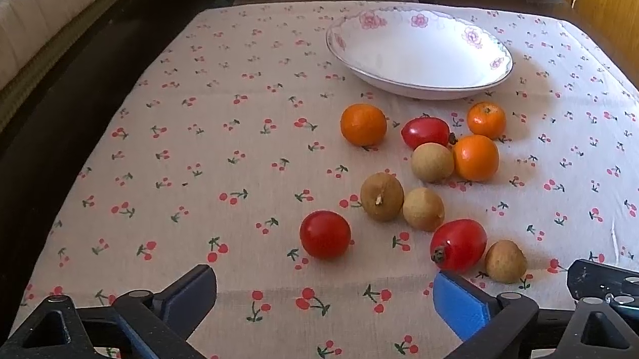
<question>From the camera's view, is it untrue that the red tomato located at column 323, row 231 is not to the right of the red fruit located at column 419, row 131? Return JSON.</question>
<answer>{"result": "no"}</answer>
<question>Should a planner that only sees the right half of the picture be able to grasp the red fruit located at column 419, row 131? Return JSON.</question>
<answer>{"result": "yes"}</answer>
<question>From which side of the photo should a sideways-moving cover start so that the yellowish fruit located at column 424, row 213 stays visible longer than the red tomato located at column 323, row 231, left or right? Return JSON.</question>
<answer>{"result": "left"}</answer>
